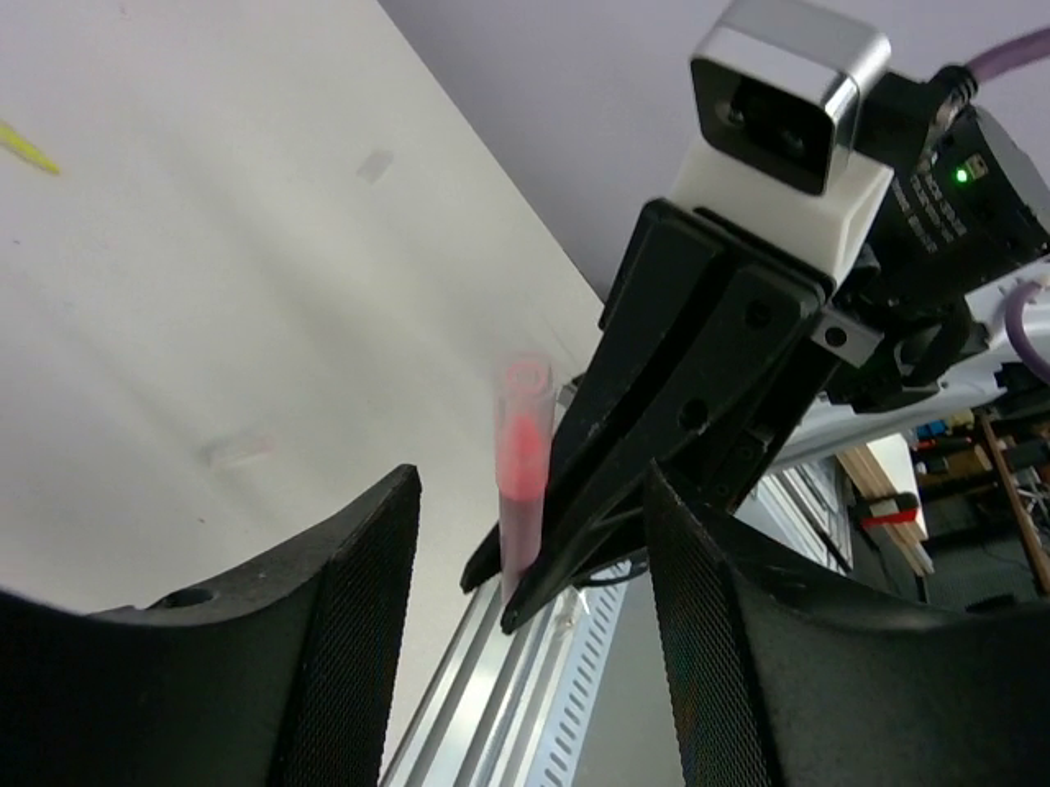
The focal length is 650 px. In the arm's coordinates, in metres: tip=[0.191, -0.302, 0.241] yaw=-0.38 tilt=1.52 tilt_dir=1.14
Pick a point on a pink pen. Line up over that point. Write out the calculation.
Pink pen: at (527, 386)
Going straight down, the gripper lands at: (527, 476)
Offset right in the picture ≈ -0.019 m
Offset up in the picture ≈ 0.005 m
Picture right, in the arm's axes = (cos(yaw), sin(yaw)) = (cos(-0.38), sin(-0.38)) = (0.929, -0.371)
Picture up, in the arm's axes = (-sin(yaw), cos(yaw)) = (0.371, 0.929)
Move = offset right * picture right + offset up * picture up = -0.019 * (0.929, -0.371) + 0.005 * (0.371, 0.929) = (-0.016, 0.012) m
New position = tip + move = (0.191, -0.302) + (-0.016, 0.012) = (0.175, -0.290) m
Distance to move = sqrt((-0.016)^2 + 0.012^2) = 0.02000 m
Already lined up (within 0.02 m)? 0.02000 >= 0.02, so no
